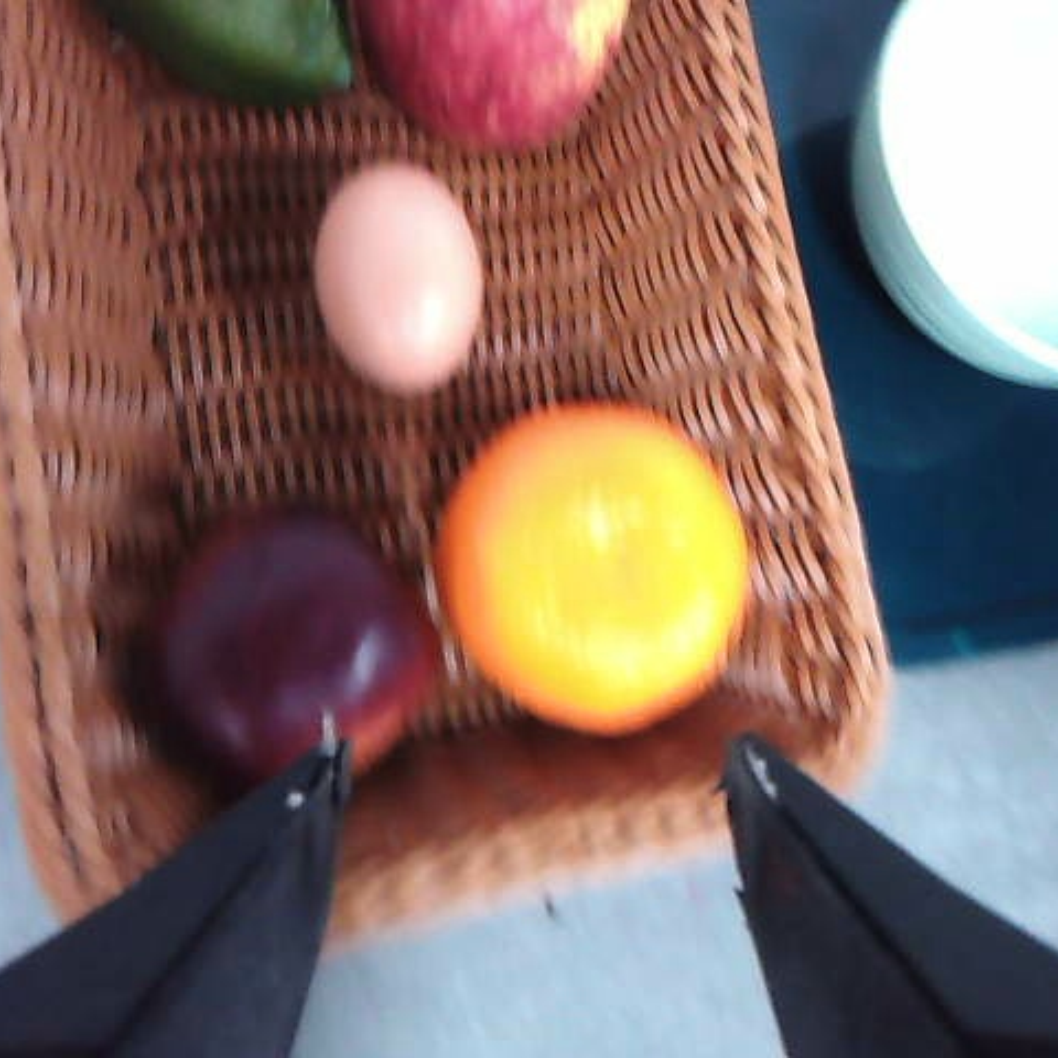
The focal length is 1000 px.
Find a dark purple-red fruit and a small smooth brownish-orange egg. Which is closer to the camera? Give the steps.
Dark purple-red fruit: pixel (287, 627), depth ≈ 21.0 cm
Small smooth brownish-orange egg: pixel (395, 247), depth ≈ 25.1 cm
Depths: 21.0 < 25.1
Closer: dark purple-red fruit
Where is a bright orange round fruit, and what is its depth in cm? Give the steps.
Position in the image: (591, 549)
Edges: (482, 451), (711, 680)
Span in pixels = sqrt((711 - 482)^2 + (680 - 451)^2) = 324 px
Actual span ≈ 7.8 cm
Depth = focal length * actual span / span in pixels = 1000 * 7.8 / 324 = 24.1 cm
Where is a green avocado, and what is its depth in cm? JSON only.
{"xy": [267, 54], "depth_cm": 25.4}
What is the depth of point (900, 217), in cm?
28.0
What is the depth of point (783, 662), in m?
0.261
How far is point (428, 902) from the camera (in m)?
0.214
